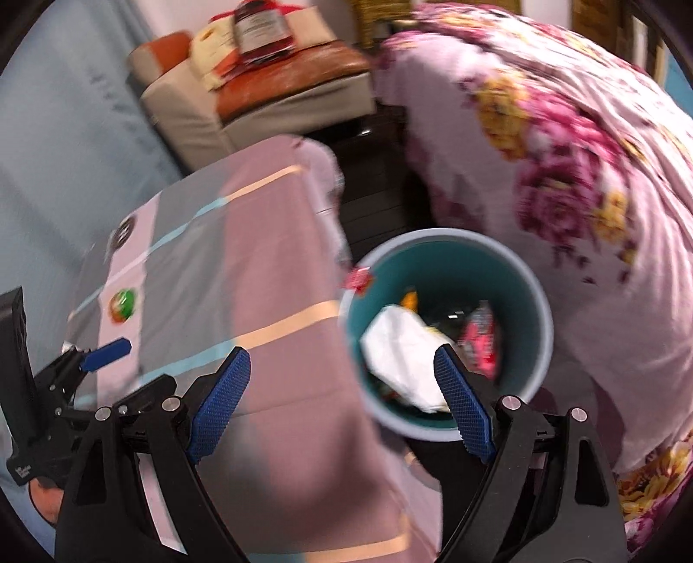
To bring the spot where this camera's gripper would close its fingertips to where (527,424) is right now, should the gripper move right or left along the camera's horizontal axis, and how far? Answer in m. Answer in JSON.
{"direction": "right", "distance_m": 0.054}

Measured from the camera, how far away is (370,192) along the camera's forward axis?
1.015 m

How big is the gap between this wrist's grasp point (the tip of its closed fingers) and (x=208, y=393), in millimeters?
70

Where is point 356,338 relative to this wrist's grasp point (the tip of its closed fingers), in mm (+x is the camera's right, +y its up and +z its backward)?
(16, -34, -185)

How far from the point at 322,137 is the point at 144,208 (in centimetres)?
95.5

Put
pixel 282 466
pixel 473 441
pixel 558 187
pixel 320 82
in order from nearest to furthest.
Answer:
pixel 473 441 < pixel 282 466 < pixel 558 187 < pixel 320 82

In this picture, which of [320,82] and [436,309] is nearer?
[436,309]

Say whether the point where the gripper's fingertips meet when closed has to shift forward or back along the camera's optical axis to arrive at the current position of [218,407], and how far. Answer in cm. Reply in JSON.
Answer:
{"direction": "back", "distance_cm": 4.9}

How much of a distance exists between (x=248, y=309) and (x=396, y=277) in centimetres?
19.2

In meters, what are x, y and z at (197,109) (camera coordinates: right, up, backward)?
(-0.572, 0.673, -0.776)

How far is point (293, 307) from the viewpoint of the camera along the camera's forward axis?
23.4cm

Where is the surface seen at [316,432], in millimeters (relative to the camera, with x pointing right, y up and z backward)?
(-20, -117, -180)

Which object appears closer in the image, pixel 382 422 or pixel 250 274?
pixel 382 422

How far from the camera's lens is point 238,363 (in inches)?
3.97

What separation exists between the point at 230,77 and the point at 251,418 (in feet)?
4.702

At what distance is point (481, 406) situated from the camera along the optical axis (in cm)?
7.0

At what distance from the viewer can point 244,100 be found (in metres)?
0.820

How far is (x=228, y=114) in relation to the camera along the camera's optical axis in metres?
0.851

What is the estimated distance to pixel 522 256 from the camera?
30.1 centimetres

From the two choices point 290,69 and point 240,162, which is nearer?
point 240,162

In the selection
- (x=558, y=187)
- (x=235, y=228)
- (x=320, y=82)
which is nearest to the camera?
(x=558, y=187)

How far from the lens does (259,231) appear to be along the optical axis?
0.939ft

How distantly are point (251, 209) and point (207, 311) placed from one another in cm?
13.5

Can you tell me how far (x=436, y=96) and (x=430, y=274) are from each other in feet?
1.039

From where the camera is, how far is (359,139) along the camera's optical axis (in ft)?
3.878

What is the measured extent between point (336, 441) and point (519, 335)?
24.0cm

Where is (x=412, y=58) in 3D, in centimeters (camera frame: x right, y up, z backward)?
(13.9, 43.9, -37.9)
